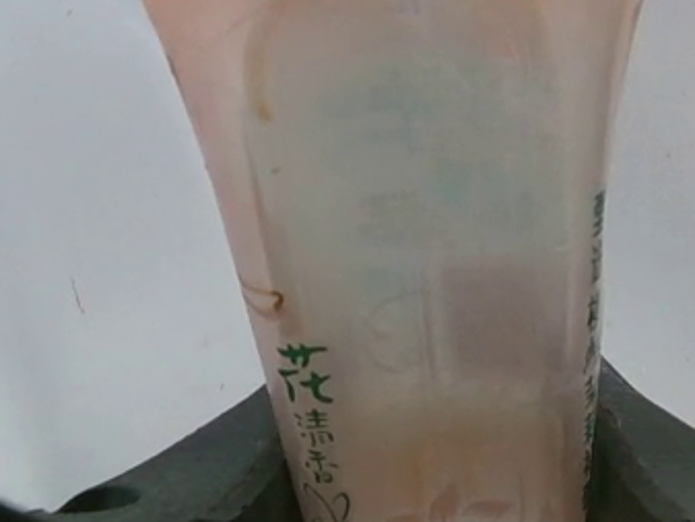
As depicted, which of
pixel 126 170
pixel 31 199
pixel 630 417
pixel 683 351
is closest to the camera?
pixel 630 417

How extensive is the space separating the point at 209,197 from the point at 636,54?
0.251 metres

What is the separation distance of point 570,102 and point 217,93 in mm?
32

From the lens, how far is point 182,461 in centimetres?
9.2

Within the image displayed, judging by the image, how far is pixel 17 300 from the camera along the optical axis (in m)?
0.546

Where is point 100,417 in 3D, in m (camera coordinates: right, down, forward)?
(-0.142, 0.092, 0.494)

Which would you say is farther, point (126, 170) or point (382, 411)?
point (126, 170)

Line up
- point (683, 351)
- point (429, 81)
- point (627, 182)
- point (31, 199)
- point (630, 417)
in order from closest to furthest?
1. point (429, 81)
2. point (630, 417)
3. point (683, 351)
4. point (627, 182)
5. point (31, 199)

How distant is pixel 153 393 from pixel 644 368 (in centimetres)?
27.6

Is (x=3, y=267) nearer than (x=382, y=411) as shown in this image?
No

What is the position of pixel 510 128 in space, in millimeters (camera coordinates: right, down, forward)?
(15, -12, 74)

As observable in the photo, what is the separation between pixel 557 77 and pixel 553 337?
0.093 feet

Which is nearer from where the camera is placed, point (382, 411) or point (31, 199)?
point (382, 411)

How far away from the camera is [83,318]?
514 millimetres

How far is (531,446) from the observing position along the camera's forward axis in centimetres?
8.9

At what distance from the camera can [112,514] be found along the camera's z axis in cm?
7.3

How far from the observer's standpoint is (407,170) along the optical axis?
0.246 ft

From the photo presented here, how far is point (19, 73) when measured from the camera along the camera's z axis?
0.583 metres

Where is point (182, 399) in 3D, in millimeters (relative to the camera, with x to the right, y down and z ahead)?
(-90, 77, 466)

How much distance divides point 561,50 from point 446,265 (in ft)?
0.076

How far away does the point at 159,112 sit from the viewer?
1.679 ft

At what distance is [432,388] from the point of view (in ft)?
0.279
